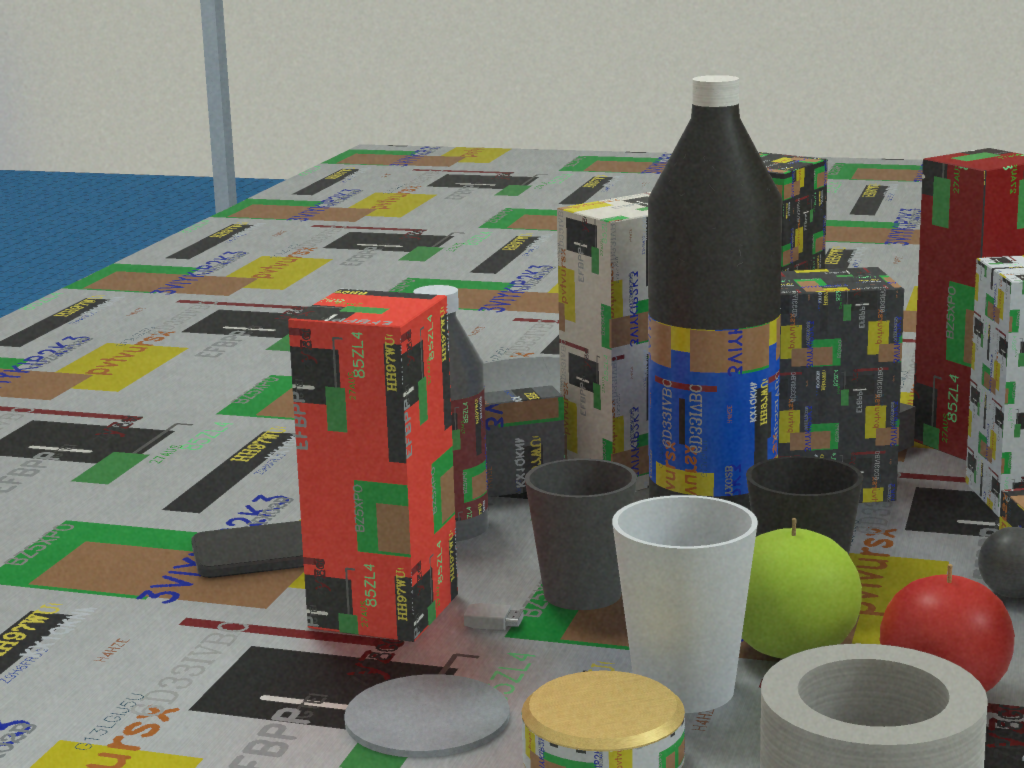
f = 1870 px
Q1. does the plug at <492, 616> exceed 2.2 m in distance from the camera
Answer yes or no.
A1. No

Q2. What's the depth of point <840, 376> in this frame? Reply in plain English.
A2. I'd estimate 1.31 m.

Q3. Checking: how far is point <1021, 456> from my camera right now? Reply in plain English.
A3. 1.29 m from the camera.

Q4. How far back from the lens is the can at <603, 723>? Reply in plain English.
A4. 0.95 m from the camera.

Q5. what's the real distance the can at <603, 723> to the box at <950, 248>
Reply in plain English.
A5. approx 0.58 m

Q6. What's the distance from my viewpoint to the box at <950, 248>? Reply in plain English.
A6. I'd estimate 1.39 m.

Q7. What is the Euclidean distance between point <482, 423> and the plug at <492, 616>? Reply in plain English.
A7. It's about 0.18 m.

